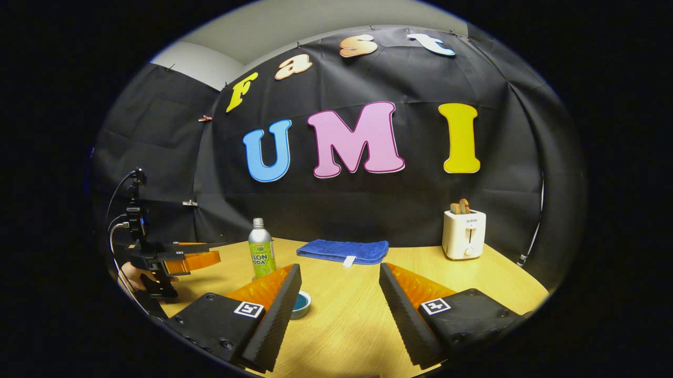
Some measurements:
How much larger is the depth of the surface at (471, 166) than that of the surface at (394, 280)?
approximately 0.368 m
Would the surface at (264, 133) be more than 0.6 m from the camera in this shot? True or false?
true
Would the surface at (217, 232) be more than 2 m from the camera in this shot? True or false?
false
